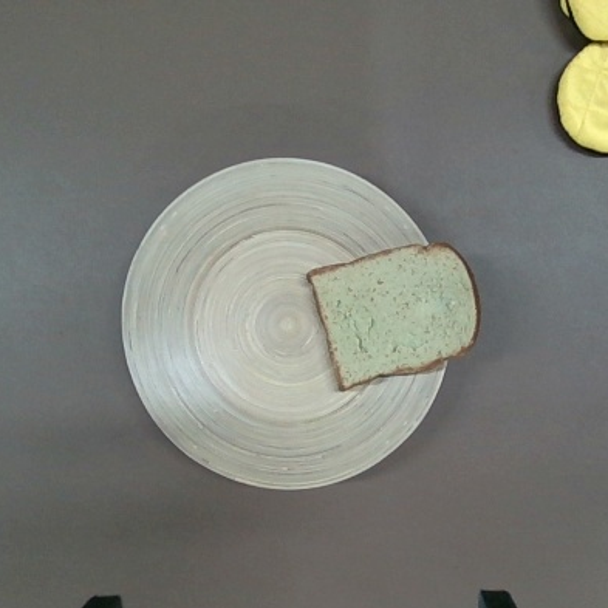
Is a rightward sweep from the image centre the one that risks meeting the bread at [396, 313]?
yes
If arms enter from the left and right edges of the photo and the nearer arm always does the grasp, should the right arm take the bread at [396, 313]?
yes
